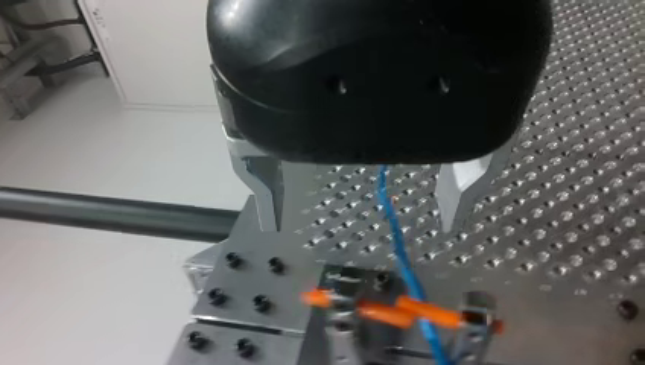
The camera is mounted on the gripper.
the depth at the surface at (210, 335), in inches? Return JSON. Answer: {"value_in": 10.9}
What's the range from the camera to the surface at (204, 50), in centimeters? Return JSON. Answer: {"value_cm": 153.9}
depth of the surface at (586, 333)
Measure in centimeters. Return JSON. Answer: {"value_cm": 26.0}
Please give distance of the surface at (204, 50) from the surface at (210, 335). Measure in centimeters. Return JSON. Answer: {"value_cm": 142.0}
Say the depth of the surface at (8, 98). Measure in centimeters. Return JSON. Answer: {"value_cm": 173.7}
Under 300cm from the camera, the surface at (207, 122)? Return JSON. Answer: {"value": true}
